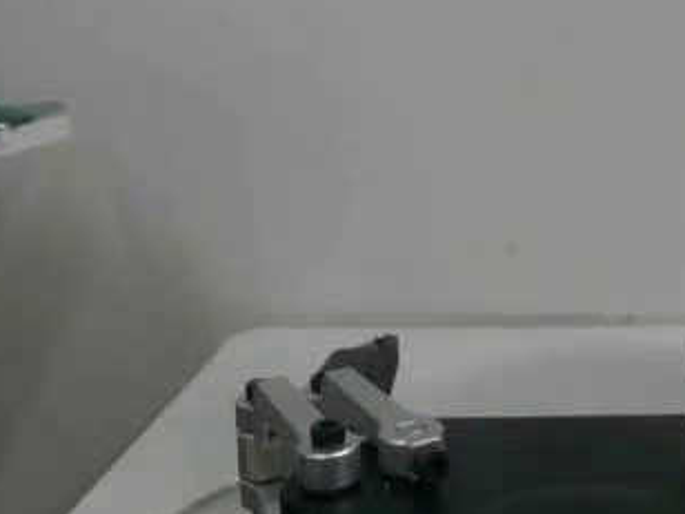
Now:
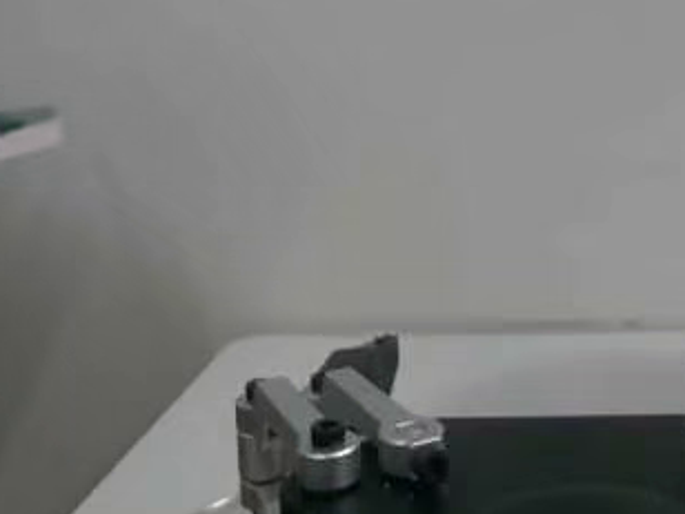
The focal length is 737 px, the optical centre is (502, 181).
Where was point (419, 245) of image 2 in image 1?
[420, 240]
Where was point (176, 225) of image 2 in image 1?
[181, 220]
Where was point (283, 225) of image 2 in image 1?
[286, 220]
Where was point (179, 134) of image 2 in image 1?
[183, 130]
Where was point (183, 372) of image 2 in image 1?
[186, 364]
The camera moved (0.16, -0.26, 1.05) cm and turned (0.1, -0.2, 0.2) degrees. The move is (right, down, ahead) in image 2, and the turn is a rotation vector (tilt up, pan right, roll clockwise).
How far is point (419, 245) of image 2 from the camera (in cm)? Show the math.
Same point in image 1: (420, 240)
Lens distortion: small
Corrected for the turn = (420, 240) rotated by (-0.1, 0.2, -0.2) degrees = (423, 242)
Disparity in x = 423 − 419 = 4 px, too small to triangulate
Estimated depth ≈ 65.4 cm
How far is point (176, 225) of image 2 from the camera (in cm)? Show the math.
Same point in image 1: (181, 220)
Lens distortion: small
Corrected for the turn = (181, 220) rotated by (-0.1, 0.2, -0.2) degrees = (184, 222)
Disparity in x = 184 − 176 = 8 px, too small to triangulate
Estimated depth ≈ 65.9 cm
